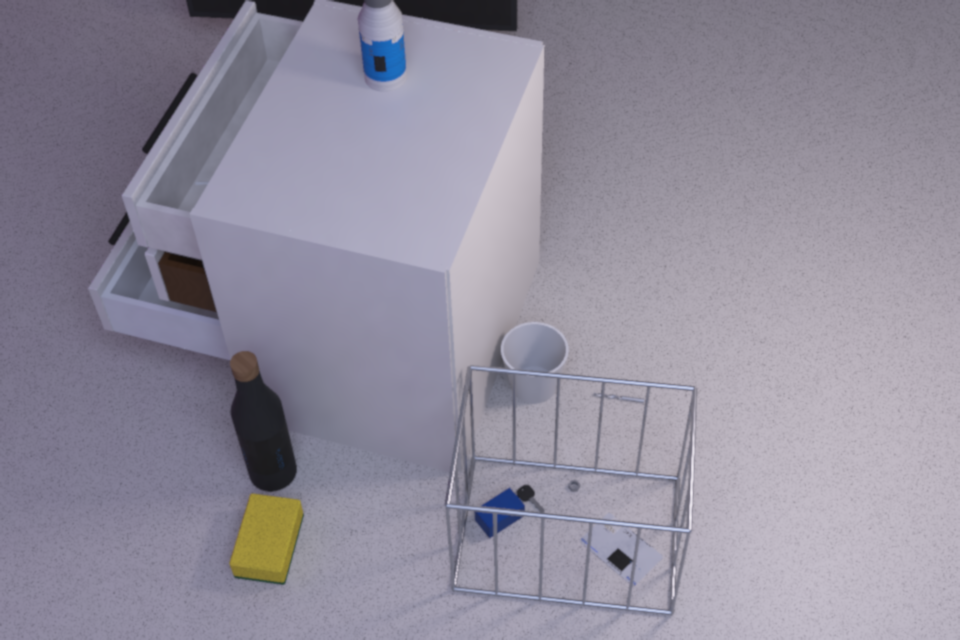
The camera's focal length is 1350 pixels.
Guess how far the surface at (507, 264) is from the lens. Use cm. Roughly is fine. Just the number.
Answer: 165
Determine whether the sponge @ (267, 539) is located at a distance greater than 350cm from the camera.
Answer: no
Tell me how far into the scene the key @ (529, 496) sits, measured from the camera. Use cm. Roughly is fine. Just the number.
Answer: 164
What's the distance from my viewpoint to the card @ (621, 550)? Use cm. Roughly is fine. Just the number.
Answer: 160
